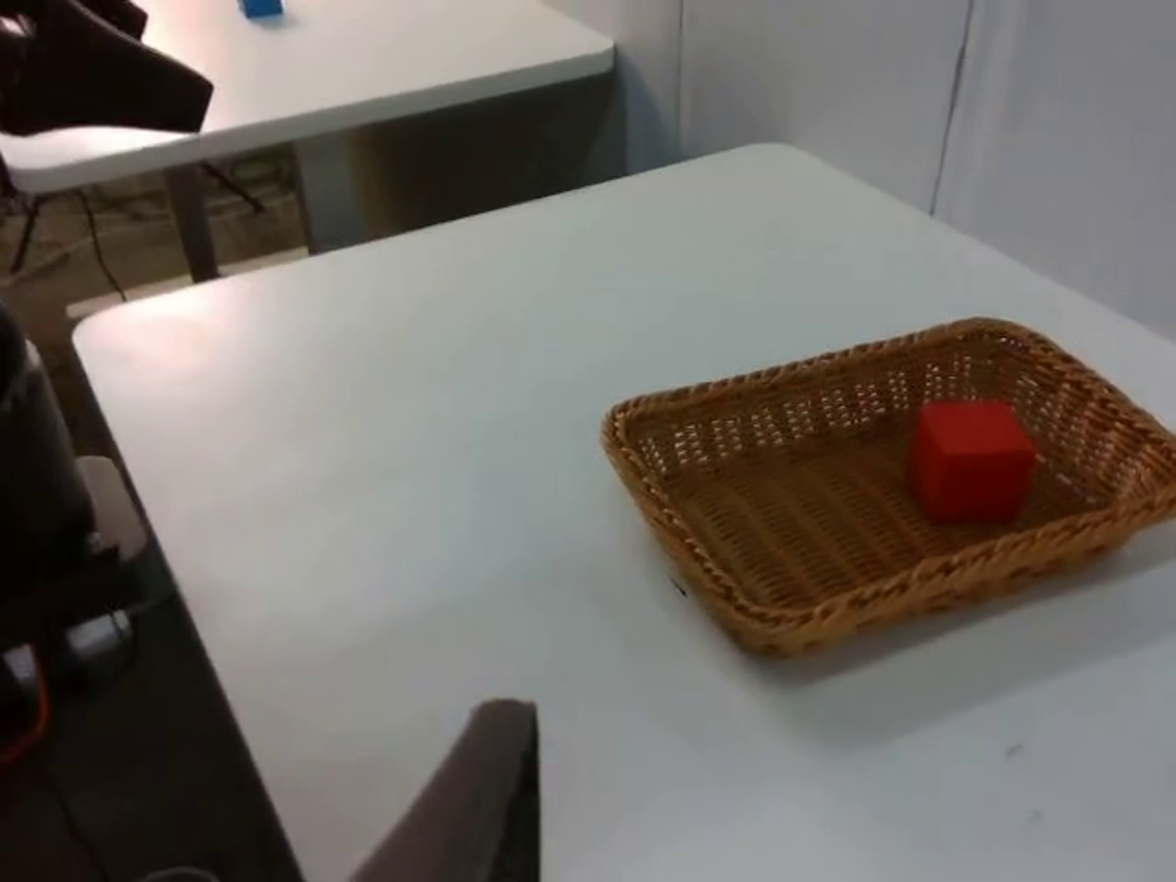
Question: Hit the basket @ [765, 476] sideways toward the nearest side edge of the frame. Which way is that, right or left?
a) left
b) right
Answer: b

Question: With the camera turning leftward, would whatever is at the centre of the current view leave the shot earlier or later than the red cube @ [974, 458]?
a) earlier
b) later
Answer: b

